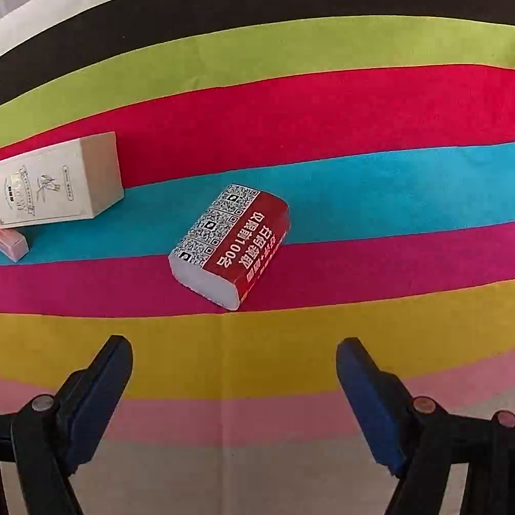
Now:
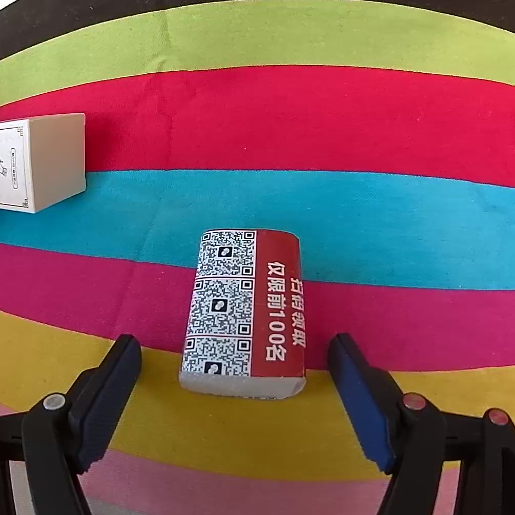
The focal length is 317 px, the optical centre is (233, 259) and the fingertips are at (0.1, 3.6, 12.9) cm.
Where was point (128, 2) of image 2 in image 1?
[159, 30]
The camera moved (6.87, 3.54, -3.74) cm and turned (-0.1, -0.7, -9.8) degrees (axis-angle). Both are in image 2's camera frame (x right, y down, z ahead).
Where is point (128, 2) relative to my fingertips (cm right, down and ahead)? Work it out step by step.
Same point in image 1: (159, 30)
Lens distortion: too large to triangulate
Estimated depth ≈ 17.9 cm
Right of the camera ≈ -8.4 cm
Down from the camera ≈ -20.5 cm
From the fingertips = (right, down, depth) - fingertips = (-8.4, -20.5, 17.9) - (0.1, 3.6, 12.9) = (-8.5, -24.1, 5.0) cm
Between the fingers? no
